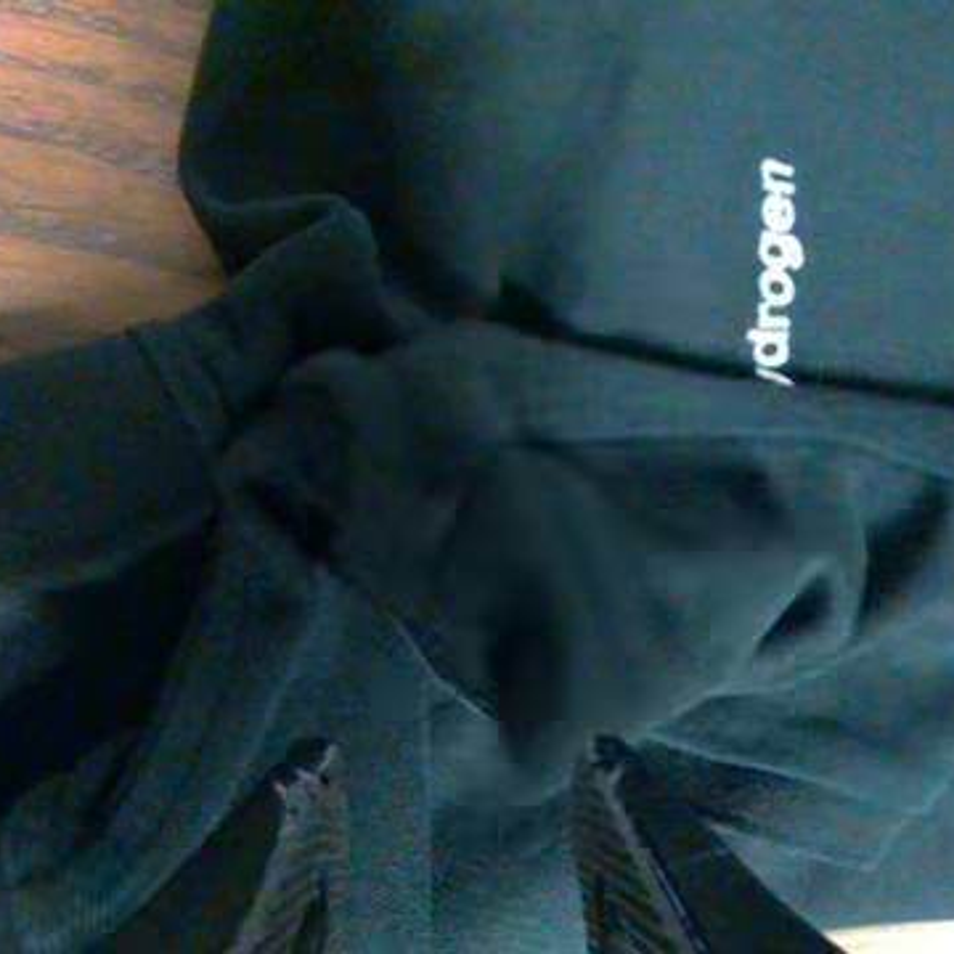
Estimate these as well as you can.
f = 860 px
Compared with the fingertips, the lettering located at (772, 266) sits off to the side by 69 mm to the right.
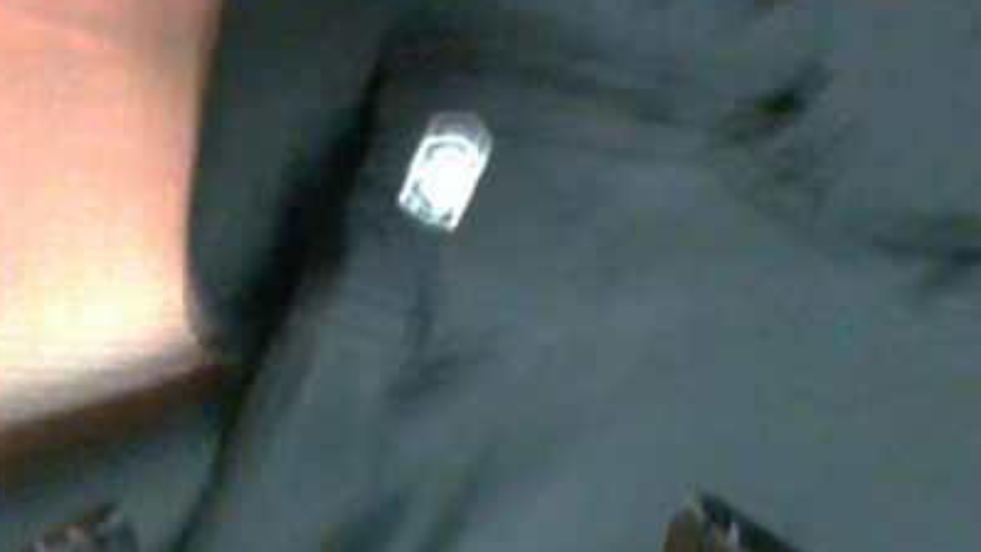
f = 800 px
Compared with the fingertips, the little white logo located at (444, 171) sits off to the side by 12 mm to the right.
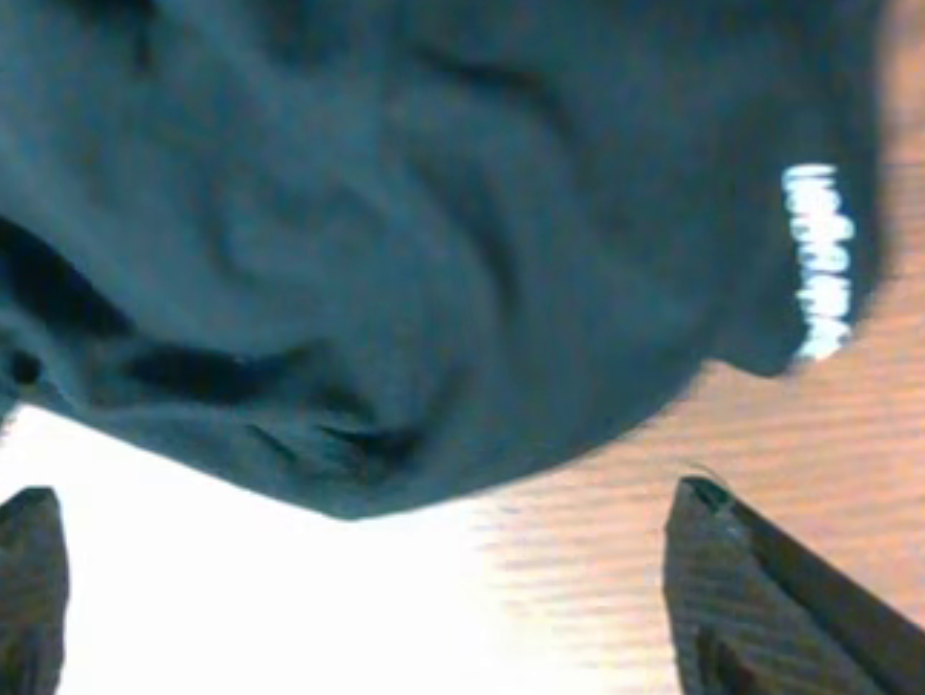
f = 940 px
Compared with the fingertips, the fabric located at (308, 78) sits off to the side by 12 mm to the left.
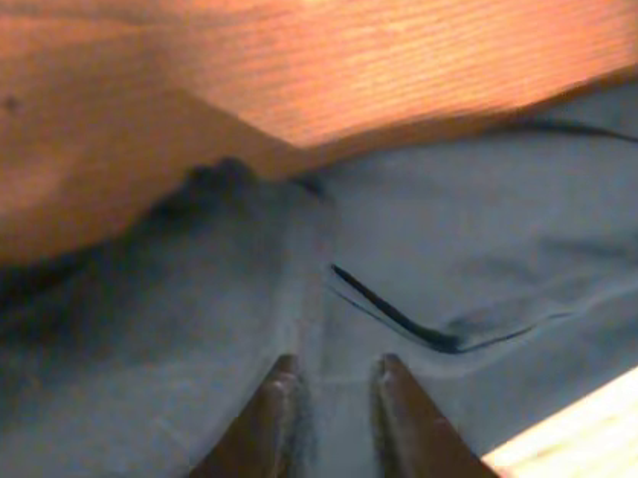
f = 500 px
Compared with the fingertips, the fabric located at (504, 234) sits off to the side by 83 mm to the right.
